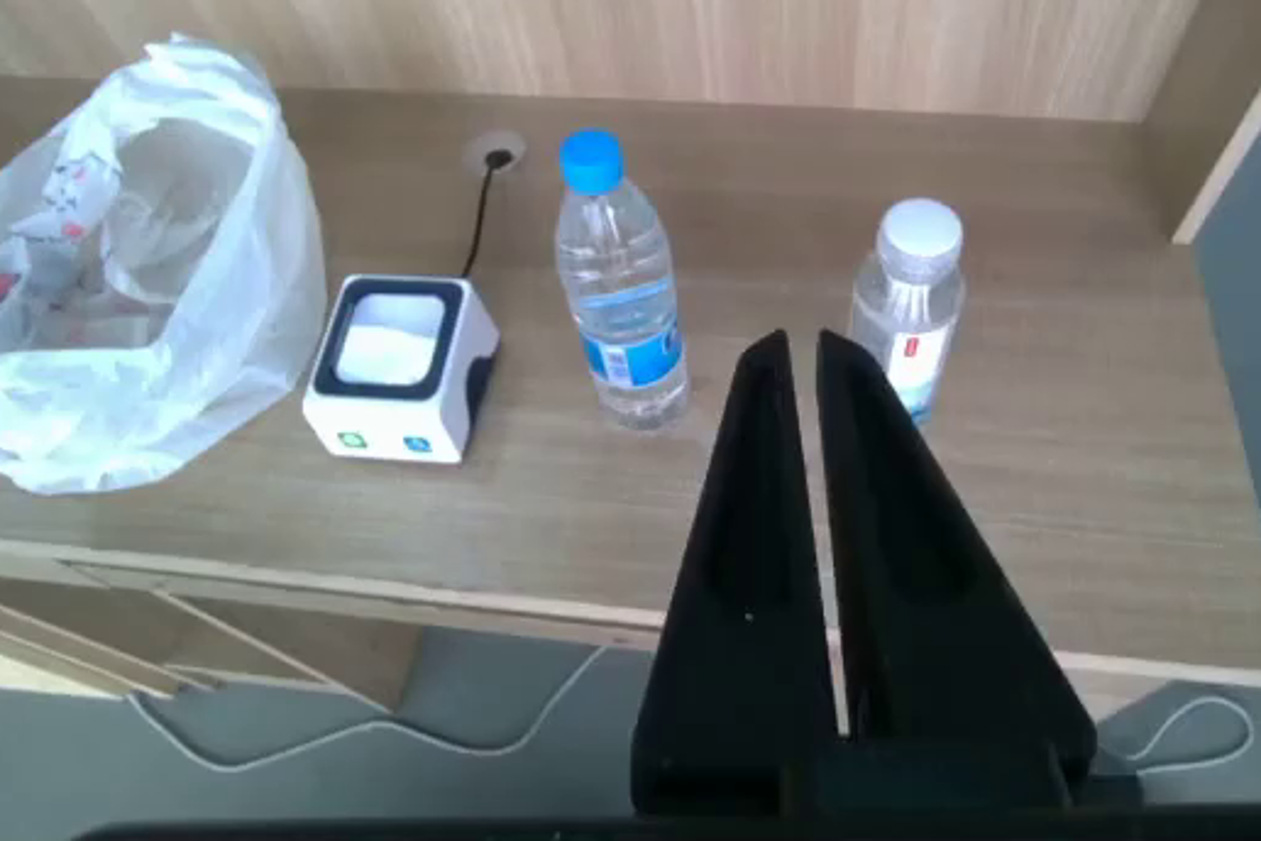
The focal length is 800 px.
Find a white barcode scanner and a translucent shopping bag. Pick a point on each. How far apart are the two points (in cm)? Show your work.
White barcode scanner: at (399, 370), depth ≈ 53.3 cm
Translucent shopping bag: at (123, 270), depth ≈ 63.2 cm
Difference across the image ≈ 27.4 cm
Depth difference = 63.2 - 53.3 = 9.9 cm
Straight-line distance = sqrt(difference across the image^2 + depth difference^2) = sqrt(27.4^2 + 9.9^2) = 29.1 cm
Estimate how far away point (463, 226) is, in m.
0.68
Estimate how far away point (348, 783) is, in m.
1.10
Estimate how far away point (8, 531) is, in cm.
55.3
